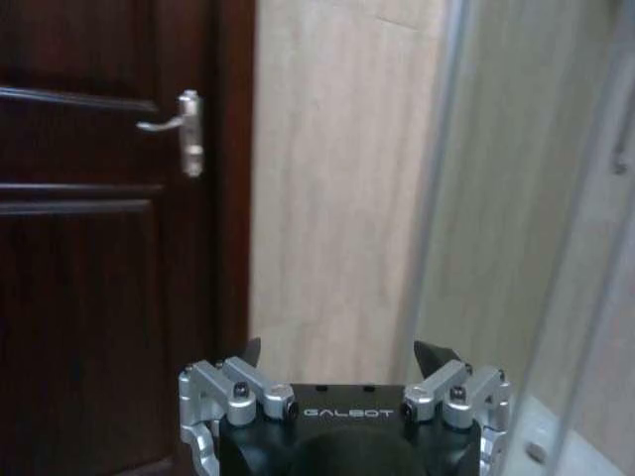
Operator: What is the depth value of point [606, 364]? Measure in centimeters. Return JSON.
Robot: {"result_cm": 109.8}
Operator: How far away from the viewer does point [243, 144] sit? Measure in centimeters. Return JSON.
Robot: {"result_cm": 64.1}
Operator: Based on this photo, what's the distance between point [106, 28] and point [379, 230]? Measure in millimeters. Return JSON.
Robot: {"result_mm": 658}
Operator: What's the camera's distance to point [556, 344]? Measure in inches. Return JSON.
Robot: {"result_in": 48.2}
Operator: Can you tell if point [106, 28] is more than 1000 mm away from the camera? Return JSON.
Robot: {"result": false}
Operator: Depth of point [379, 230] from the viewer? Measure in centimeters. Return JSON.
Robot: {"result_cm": 83.4}
